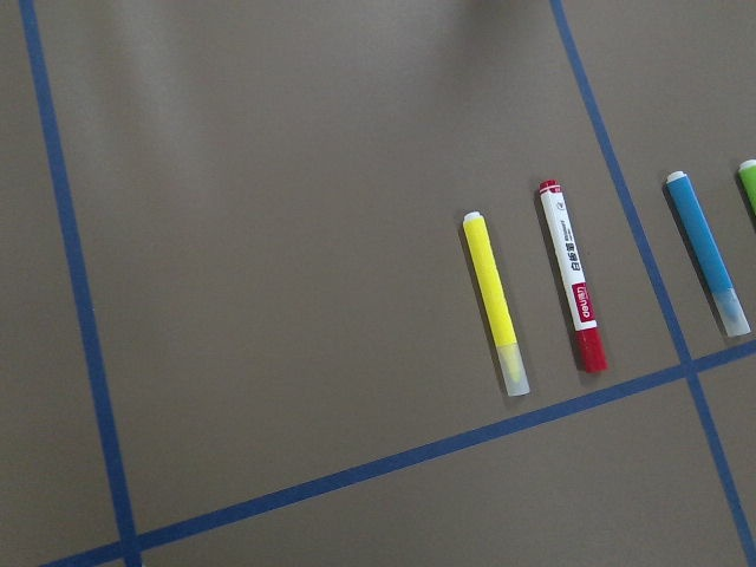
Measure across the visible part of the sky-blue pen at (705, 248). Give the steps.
Physical size ≈ 13.3 cm
Endpoints: (674, 173), (741, 335)
Apparent size = √((741 − 674)² + (335 − 173)²) = 175 px
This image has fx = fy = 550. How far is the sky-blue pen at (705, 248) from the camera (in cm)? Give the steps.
Depth = focal length × physical size ÷ apparent size = 550 × 13.3 ÷ 175 = 41.8 cm
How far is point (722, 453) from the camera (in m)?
0.403
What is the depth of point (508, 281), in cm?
40.4
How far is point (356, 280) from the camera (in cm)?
38.6
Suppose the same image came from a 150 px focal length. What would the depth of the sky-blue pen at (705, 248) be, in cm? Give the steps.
Depth = focal length × physical size ÷ apparent size = 150 × 13.3 ÷ 175 = 11.4 cm
